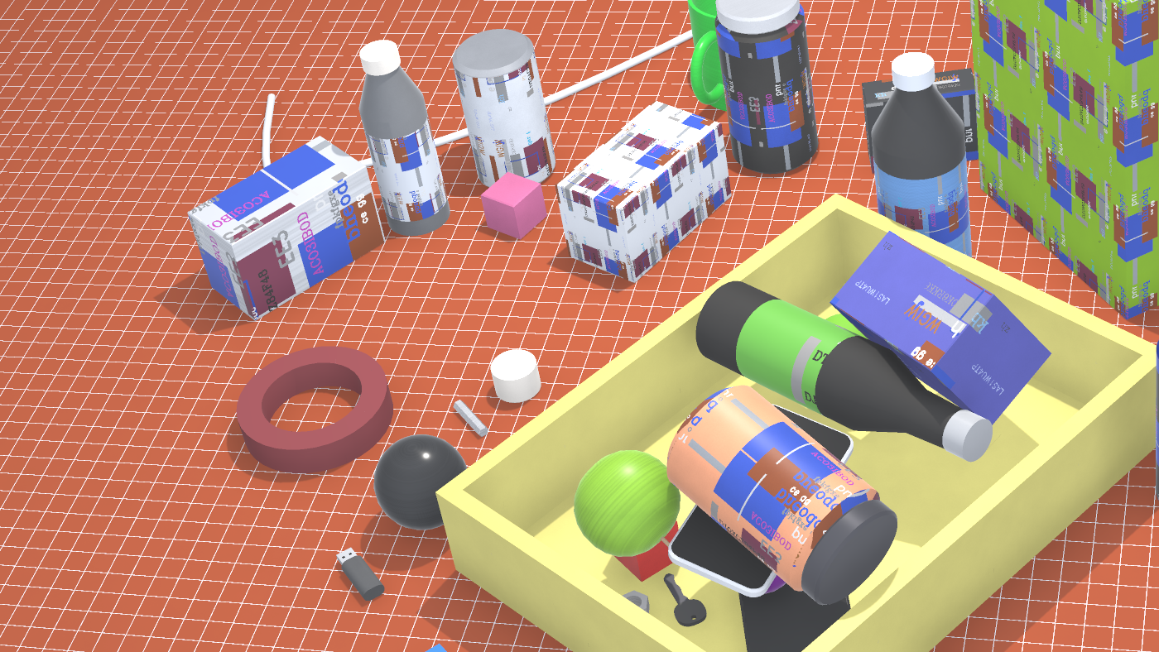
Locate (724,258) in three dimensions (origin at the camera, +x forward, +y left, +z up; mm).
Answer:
(1866, -113, 53)

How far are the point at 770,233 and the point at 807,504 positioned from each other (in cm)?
45.0

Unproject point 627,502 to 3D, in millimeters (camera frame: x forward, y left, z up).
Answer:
(1534, -30, -113)

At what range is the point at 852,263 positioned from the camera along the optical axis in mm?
1795

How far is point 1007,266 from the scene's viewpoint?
5.927 feet

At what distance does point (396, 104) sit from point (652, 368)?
334 millimetres

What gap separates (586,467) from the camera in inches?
66.34

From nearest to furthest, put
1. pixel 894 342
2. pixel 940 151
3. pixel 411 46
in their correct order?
pixel 894 342 < pixel 940 151 < pixel 411 46

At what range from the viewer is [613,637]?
1515 millimetres

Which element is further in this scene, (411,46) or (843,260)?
(411,46)

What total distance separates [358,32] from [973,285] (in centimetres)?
82.2

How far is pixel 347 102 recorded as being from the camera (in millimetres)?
2113

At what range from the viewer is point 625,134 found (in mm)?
1886

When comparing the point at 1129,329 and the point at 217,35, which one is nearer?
the point at 1129,329

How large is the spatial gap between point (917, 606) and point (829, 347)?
0.662 feet

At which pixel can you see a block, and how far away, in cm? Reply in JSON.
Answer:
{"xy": [513, 205], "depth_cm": 190.2}

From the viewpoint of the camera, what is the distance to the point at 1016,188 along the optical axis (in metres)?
1.824

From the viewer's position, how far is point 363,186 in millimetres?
1906

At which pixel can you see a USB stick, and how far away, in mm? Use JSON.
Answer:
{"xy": [360, 574], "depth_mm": 1646}
